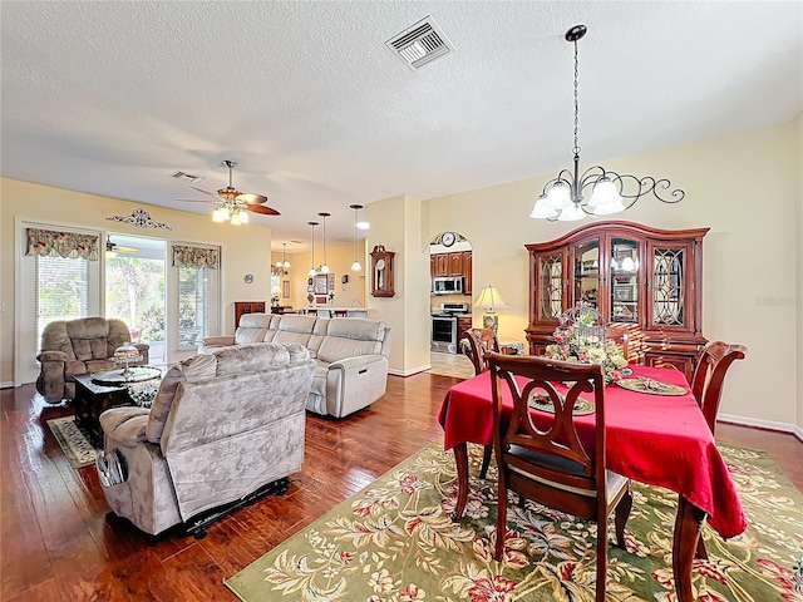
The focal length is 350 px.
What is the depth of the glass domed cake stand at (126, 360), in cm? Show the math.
Edges: (117, 347), (133, 375)
Actual size ≈ 31.4 cm
Apparent size = √((133 - 117)² + (375 - 347)²) = 32 px
Depth = focal length × actual size / apparent size = 350 × 31.4 / 32 = 343.4 cm
